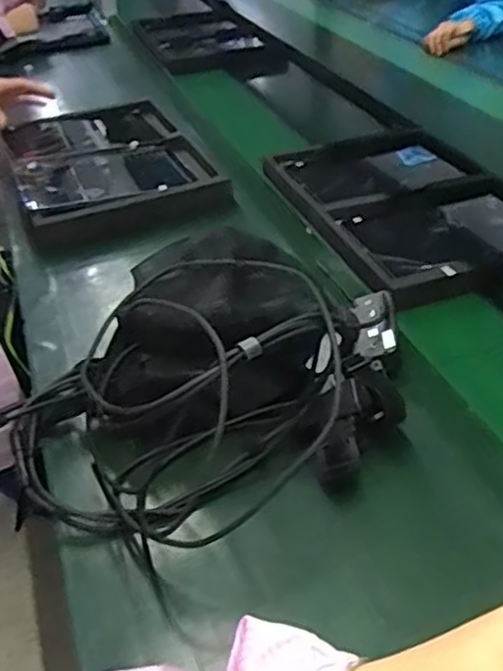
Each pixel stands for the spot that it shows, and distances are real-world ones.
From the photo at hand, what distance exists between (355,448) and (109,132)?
2.869 feet

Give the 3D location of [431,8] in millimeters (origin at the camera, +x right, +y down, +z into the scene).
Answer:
(555, -1005, 2078)

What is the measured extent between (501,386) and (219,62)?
3.661 feet

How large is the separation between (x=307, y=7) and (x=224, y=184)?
1.500m

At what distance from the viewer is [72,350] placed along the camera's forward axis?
80.6cm

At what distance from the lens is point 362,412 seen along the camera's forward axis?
0.606m

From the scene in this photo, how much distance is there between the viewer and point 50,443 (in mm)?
673

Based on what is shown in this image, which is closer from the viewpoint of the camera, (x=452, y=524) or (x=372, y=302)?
(x=452, y=524)

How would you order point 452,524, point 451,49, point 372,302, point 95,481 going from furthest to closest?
1. point 451,49
2. point 372,302
3. point 95,481
4. point 452,524

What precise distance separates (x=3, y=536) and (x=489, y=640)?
4.327 ft

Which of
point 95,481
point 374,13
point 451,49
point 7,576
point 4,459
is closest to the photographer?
point 95,481

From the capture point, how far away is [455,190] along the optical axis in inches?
38.47

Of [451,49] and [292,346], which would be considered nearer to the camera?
[292,346]

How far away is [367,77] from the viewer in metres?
1.705

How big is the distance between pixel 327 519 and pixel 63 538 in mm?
221

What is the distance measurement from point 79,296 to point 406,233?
1.405 feet

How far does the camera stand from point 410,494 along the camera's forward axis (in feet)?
1.937

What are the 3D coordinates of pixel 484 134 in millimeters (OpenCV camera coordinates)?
(602, -517, 1747)

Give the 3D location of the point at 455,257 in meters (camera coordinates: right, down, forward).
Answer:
(0.251, -0.096, 0.840)

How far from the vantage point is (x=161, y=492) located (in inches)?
24.49

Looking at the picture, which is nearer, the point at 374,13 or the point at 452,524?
the point at 452,524

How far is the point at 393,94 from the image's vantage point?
68.54 inches

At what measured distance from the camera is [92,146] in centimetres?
116.4
